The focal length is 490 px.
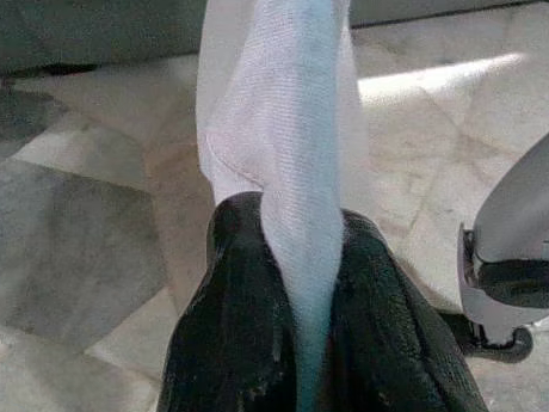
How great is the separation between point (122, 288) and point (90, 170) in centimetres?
25.6

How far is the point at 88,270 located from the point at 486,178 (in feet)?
2.34

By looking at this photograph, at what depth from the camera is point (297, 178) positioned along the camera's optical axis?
2.63 inches

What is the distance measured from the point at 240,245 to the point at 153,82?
99.9 centimetres

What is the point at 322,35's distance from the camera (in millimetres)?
74

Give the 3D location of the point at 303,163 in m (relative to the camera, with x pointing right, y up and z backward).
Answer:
(0.004, 0.006, -0.067)

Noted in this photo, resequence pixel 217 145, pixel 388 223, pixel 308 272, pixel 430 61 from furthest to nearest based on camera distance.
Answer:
pixel 430 61 > pixel 388 223 > pixel 217 145 > pixel 308 272

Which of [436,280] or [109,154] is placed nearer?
[436,280]

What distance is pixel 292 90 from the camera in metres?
0.07

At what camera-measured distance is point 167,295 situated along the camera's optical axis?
78.9 cm

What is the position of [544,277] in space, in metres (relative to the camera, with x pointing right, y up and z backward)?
(0.223, -0.059, -0.403)

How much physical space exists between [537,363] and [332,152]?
0.77 meters

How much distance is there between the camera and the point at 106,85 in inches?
39.48

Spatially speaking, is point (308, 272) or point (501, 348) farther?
point (501, 348)

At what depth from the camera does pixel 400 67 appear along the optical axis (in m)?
0.99

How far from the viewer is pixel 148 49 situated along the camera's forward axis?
96.6 centimetres

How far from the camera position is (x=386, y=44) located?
1023 mm

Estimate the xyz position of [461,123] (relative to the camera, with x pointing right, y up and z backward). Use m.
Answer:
(0.354, 0.157, -0.916)

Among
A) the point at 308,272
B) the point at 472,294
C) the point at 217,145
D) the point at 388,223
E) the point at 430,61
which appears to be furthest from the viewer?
the point at 430,61

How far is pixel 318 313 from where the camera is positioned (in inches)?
2.58

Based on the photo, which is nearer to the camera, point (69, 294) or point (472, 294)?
point (472, 294)

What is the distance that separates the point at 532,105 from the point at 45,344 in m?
0.97

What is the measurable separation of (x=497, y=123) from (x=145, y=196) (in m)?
0.68
